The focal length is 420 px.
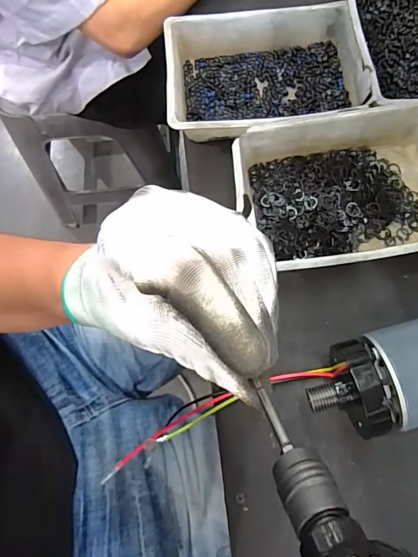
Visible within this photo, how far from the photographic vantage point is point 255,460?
359mm

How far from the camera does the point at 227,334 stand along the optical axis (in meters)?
0.162

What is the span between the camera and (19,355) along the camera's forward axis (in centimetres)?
46.6

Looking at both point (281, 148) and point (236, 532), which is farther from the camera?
point (281, 148)

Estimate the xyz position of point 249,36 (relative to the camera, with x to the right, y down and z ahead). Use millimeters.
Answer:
(48, -278, 437)

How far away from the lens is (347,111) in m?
0.375

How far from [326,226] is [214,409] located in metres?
0.193

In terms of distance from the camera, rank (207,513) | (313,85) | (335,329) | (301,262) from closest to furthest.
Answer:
1. (301,262)
2. (335,329)
3. (313,85)
4. (207,513)

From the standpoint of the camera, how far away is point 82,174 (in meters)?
1.368

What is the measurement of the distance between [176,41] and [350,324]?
1.168ft

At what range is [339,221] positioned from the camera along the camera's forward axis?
0.394m

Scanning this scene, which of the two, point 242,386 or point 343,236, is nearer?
point 242,386

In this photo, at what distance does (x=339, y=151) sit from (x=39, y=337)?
391mm

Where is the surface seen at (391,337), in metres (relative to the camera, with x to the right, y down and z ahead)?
(0.142, 0.041, 0.324)

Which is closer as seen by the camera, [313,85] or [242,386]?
[242,386]

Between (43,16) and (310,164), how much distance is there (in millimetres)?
337

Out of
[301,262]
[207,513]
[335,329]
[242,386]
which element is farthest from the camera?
[207,513]

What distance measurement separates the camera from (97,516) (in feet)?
1.537

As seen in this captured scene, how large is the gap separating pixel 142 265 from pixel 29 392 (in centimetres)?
32.1

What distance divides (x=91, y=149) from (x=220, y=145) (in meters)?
1.015

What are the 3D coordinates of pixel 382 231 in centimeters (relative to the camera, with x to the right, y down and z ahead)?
(16.9, -4.9, 39.4)

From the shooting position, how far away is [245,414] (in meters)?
0.368

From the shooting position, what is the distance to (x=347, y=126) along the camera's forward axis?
0.382m
